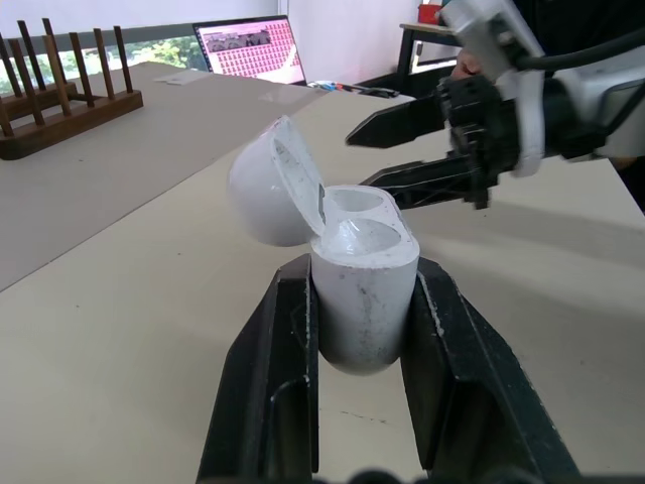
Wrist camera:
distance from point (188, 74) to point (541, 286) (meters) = 0.632
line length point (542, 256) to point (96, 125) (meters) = 0.453
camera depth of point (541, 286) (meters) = 0.246
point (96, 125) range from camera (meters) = 0.433
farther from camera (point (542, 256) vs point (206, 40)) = point (206, 40)
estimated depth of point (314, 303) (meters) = 0.073
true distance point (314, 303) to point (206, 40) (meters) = 1.020
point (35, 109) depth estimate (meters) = 0.376
